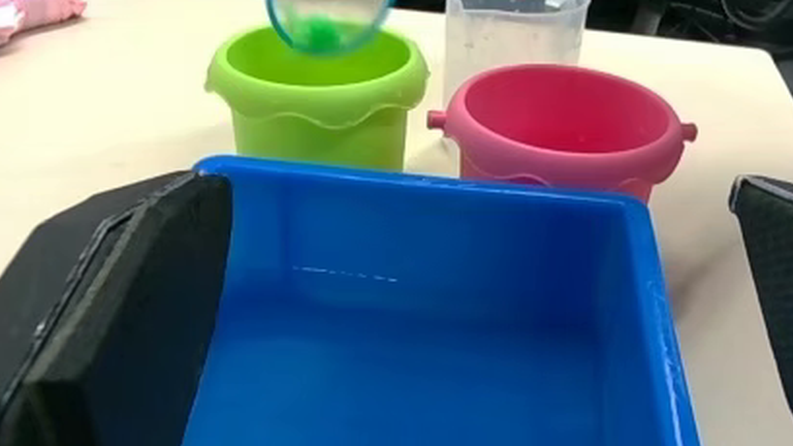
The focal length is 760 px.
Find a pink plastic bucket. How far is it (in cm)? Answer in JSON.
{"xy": [538, 123], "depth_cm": 43.7}
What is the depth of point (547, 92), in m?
0.431
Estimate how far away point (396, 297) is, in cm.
34.7
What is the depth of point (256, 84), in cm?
38.8
